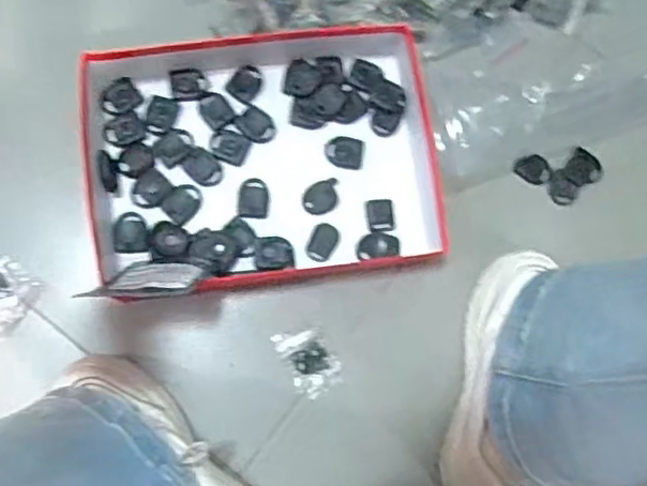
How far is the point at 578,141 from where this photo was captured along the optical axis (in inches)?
27.05

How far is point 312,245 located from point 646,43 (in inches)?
17.24

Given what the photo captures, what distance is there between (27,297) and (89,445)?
0.208m

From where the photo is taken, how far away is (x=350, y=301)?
2.087 ft

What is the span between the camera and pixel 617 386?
1.274 feet

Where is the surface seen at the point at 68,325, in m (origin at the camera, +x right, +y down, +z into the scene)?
(-0.239, 0.078, 0.596)

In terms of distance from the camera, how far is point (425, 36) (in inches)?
26.38

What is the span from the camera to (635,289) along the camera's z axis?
0.434 meters

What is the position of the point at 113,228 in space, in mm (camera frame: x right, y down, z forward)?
(-202, -14, 613)

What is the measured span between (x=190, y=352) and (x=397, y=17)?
0.399m

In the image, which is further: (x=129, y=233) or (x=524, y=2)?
(x=524, y=2)

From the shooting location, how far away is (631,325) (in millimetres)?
412

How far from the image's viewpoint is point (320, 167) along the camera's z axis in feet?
2.120

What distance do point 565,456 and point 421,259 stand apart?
24.5cm

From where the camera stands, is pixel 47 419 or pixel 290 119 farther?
pixel 290 119

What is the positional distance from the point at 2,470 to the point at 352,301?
344 mm

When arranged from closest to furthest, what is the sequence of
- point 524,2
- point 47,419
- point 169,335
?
1. point 47,419
2. point 169,335
3. point 524,2

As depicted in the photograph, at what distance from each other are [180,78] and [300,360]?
1.007 feet

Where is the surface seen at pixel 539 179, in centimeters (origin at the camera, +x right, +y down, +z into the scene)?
(22.9, -6.8, 67.7)

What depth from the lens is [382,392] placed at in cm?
62.4

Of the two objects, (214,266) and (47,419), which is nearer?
(47,419)

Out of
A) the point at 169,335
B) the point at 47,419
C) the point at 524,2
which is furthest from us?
the point at 524,2

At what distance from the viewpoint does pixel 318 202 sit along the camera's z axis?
0.638 metres
